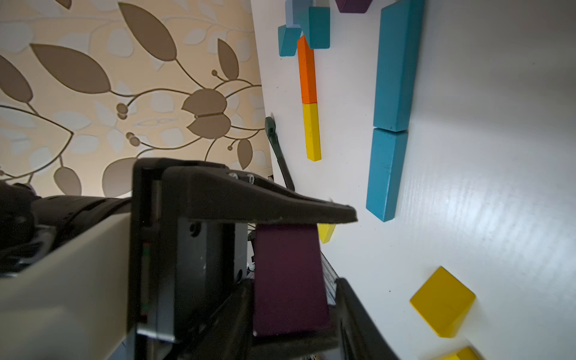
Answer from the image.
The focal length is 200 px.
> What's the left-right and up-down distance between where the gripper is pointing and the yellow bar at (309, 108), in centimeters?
right: 2.3 / up: 3.8
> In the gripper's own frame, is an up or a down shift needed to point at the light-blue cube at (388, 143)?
up
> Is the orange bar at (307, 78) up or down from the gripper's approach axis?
up
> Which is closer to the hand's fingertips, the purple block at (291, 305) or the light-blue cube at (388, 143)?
purple block
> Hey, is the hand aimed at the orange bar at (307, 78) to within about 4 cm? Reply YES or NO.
NO.
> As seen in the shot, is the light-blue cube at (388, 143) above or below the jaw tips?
Above.
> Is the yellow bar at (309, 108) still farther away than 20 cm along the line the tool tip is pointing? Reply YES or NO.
YES.
